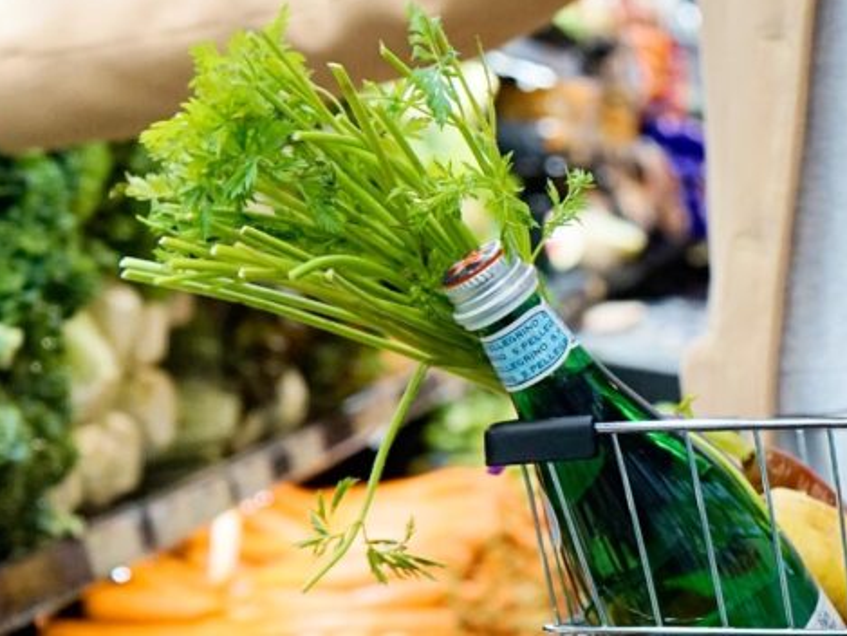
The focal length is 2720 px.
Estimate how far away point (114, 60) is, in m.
1.793
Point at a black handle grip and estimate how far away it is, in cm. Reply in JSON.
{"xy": [540, 441], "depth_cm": 114.6}
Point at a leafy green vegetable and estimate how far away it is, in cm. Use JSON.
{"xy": [335, 199], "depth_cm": 116.5}
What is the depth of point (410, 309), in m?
1.177
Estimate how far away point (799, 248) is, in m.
1.767
